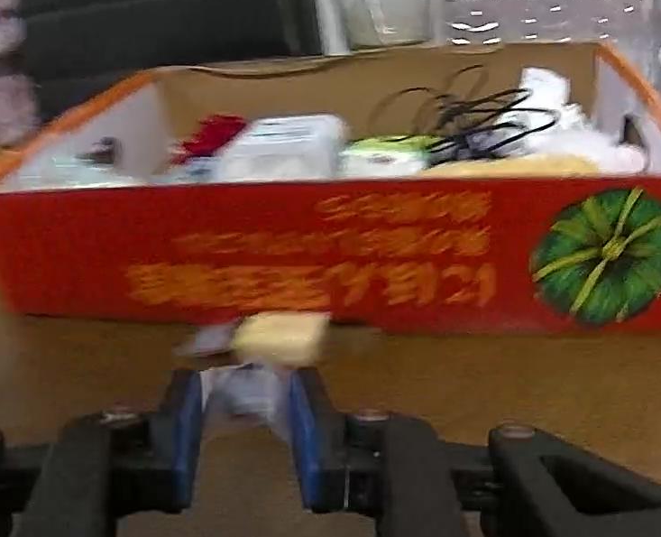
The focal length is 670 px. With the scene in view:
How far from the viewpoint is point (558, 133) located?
12.75 inches

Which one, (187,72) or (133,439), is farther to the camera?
(187,72)

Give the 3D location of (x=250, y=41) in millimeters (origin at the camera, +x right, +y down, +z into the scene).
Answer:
(-60, -177, 501)

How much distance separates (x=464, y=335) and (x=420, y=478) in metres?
0.197

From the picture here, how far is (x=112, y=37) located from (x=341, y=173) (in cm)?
28.0

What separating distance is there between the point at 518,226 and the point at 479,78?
22.3 cm

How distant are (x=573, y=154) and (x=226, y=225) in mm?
150

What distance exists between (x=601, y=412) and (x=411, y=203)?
0.339 feet

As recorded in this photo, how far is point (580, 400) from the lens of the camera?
231 millimetres

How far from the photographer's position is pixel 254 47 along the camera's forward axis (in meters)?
0.503

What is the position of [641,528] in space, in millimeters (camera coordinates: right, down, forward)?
(35, 29, 65)

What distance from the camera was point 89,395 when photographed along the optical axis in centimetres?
26.4

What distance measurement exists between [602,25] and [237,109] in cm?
30.7

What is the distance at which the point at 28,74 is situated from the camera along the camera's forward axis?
0.600m

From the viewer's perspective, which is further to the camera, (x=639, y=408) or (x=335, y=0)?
(x=335, y=0)

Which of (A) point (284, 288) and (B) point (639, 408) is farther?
(A) point (284, 288)

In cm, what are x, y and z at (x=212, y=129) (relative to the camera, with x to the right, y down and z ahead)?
(-7.8, -9.3, 43.9)

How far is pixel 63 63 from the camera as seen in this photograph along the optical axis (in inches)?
21.49

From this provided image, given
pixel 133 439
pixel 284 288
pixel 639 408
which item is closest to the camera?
pixel 133 439

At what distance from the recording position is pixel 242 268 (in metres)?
0.274

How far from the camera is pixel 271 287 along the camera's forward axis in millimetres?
276

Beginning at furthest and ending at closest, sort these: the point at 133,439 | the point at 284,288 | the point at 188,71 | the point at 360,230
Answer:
the point at 188,71 > the point at 284,288 > the point at 360,230 > the point at 133,439

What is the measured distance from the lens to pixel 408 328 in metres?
0.275
